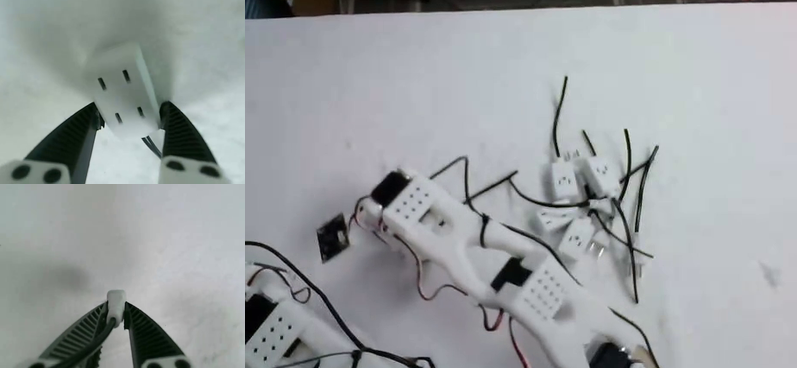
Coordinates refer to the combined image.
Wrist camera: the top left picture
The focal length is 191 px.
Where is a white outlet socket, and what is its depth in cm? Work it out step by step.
Pixel: (122, 82)
Edge pixels: (95, 103), (152, 84)
Apparent size = √((152 − 95)² + (103 − 84)²) = 60 px
Physical size ≈ 3.4 cm
Depth = focal length × physical size ÷ apparent size = 191 × 3.4 ÷ 60 = 10.8 cm
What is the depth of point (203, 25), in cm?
8.8
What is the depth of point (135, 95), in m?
0.104
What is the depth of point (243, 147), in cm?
12.6
